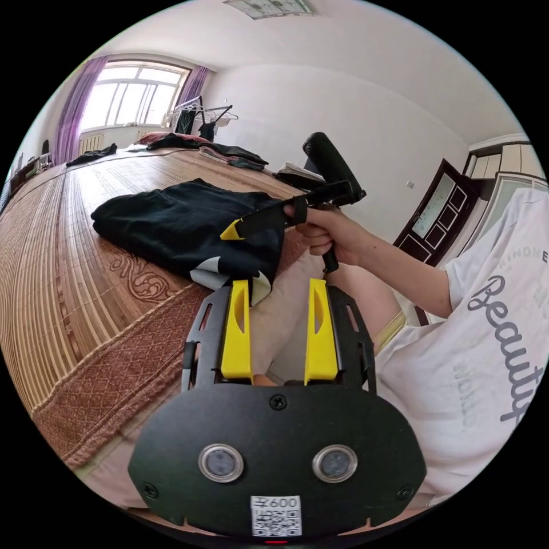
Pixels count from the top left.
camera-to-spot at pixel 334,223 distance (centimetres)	20
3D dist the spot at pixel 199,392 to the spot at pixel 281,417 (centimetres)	3
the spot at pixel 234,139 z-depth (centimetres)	271
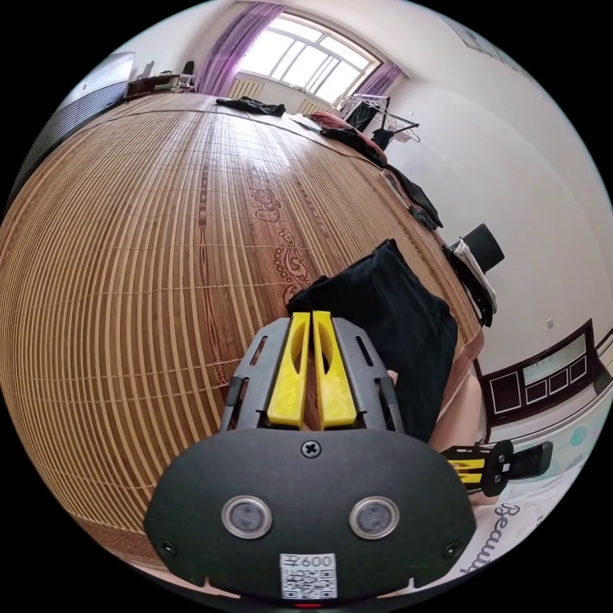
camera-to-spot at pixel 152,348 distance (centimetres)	13
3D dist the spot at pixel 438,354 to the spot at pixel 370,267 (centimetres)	26
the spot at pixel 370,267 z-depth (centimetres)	30
